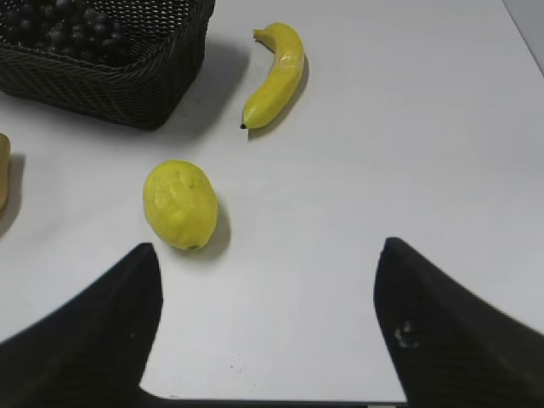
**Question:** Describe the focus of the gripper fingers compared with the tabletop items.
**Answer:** The fingers are blurrier.

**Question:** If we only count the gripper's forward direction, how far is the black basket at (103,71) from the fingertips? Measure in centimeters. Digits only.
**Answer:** 29.8

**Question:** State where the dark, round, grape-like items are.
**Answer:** They are in the black woven basket.

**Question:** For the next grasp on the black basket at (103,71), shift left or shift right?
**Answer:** left

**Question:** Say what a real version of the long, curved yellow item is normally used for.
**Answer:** It is a banana, which is normally eaten as food.

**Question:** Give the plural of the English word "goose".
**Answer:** Geese

